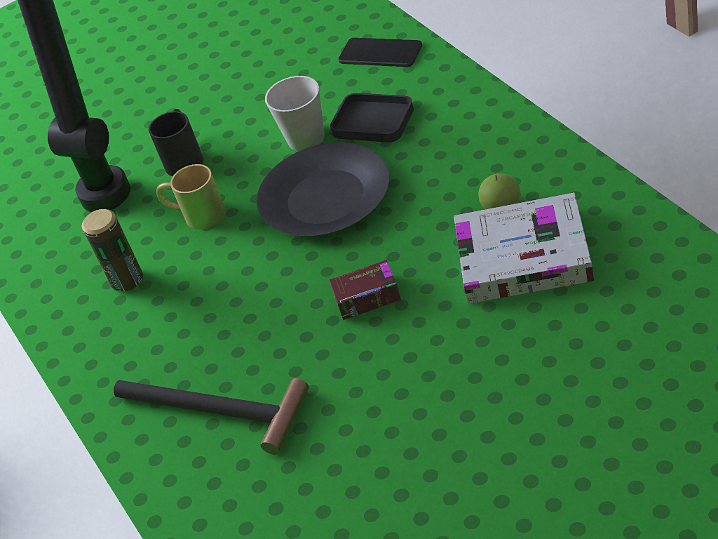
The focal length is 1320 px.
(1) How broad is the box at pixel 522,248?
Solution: 0.18 m
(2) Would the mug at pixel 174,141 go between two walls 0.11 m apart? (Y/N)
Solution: Y
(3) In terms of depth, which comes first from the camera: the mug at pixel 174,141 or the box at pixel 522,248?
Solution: The box
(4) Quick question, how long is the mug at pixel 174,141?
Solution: 0.10 m
